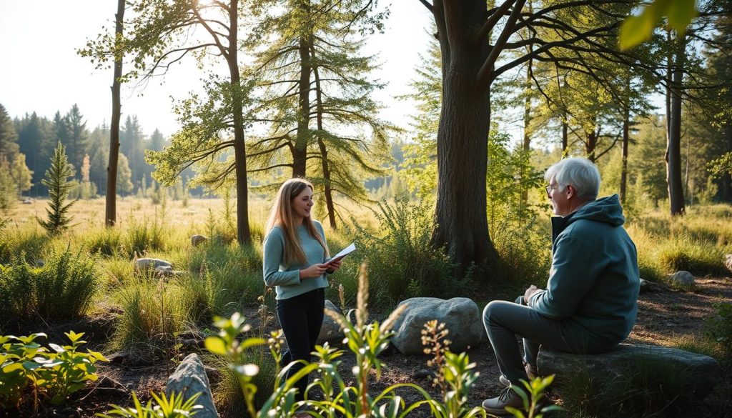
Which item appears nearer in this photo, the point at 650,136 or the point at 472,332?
the point at 472,332

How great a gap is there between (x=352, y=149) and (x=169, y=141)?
17.3 ft

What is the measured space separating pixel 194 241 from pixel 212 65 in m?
4.29

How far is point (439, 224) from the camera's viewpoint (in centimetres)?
670

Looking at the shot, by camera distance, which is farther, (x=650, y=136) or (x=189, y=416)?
(x=650, y=136)

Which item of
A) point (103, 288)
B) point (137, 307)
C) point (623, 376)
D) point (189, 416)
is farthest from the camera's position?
point (103, 288)

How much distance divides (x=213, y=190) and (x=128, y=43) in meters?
4.53

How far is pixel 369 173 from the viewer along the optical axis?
14.2 m

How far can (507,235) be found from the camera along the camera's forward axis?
23.2ft

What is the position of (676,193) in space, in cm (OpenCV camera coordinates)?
(1031, -50, 1510)

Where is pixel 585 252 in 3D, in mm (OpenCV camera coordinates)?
(1283, 255, 2664)

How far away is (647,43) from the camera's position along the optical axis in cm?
618

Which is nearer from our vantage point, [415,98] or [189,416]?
[189,416]

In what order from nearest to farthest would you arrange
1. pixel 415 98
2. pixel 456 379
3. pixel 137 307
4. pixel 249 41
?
1. pixel 456 379
2. pixel 137 307
3. pixel 249 41
4. pixel 415 98

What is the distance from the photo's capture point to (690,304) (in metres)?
6.33

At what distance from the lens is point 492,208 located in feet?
28.1

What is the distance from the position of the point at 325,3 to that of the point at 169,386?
586 centimetres

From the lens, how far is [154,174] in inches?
386

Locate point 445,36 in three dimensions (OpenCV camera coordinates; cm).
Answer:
(120, -260, 687)

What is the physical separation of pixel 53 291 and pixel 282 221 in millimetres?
3091

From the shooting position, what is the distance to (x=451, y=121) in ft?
21.6

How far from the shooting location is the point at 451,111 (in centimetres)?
656

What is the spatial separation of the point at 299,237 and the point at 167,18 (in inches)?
307
